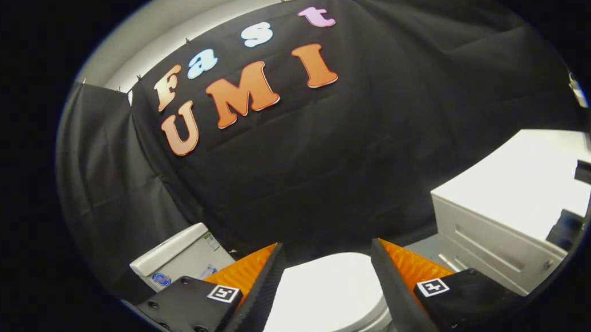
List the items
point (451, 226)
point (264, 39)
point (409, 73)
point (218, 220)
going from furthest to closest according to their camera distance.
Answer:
point (218, 220), point (264, 39), point (409, 73), point (451, 226)

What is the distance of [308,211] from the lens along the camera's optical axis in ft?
3.451

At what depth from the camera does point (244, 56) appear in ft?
3.147

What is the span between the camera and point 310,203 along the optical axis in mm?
1041

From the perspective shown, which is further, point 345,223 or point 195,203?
point 195,203

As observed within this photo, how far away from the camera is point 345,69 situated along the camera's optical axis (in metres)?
0.897

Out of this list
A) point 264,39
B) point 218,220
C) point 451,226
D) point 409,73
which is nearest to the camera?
point 451,226

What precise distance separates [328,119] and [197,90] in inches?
35.12

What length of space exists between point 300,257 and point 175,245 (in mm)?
925

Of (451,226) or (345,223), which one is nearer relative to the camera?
(451,226)

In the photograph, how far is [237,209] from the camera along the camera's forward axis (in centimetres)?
112.8

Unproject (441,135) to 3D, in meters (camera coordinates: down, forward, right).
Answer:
(-0.217, 0.844, 0.846)

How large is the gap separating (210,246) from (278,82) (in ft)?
3.181

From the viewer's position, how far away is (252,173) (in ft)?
3.488

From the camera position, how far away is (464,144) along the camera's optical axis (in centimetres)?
75.2

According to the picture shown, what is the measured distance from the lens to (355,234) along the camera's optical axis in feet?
3.395

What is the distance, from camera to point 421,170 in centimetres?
90.9

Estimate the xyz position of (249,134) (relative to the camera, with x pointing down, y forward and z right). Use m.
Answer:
(-0.206, 1.029, -0.268)

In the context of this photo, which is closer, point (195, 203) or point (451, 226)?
point (451, 226)

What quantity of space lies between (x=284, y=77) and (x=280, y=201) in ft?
2.668

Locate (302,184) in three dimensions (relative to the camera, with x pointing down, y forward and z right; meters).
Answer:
(0.119, 1.030, 0.035)

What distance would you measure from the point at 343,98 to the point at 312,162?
0.436 m

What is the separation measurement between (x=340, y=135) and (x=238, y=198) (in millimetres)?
737
